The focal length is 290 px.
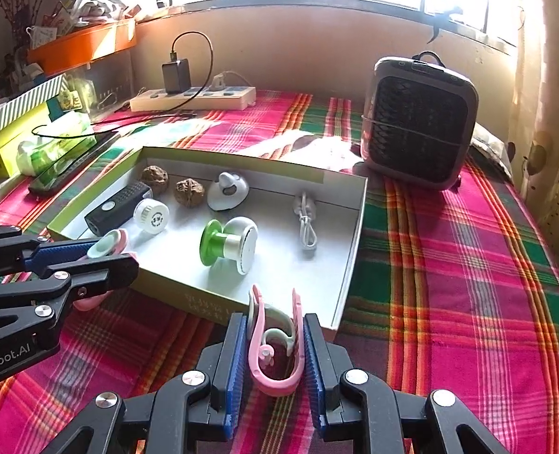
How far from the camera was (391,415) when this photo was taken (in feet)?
0.192

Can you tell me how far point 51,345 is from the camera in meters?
0.077

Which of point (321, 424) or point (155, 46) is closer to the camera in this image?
point (321, 424)

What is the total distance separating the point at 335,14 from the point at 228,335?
0.598 m

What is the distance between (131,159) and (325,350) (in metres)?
0.282

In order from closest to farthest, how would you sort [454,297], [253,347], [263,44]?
[253,347] → [454,297] → [263,44]

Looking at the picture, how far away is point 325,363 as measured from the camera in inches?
3.24

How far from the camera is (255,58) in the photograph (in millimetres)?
552

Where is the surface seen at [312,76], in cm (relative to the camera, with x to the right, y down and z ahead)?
(7.1, -31.6, 54.8)

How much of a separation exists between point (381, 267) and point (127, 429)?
0.196 m

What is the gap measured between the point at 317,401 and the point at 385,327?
0.119 m

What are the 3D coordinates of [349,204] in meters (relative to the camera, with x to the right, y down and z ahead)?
(0.063, -0.021, 0.256)

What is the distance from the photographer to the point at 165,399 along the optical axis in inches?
2.51

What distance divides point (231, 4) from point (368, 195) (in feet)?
1.743

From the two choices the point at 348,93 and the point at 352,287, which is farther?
the point at 348,93

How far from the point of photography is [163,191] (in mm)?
279

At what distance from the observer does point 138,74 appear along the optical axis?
24.14 inches

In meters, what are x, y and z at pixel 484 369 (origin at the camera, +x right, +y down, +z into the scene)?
(0.140, 0.093, 0.142)

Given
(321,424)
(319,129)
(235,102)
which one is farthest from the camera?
(235,102)

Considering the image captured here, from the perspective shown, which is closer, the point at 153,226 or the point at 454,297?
the point at 454,297

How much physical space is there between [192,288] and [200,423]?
0.095 metres

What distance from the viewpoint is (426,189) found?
29.6 centimetres

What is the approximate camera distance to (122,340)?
16.0 centimetres
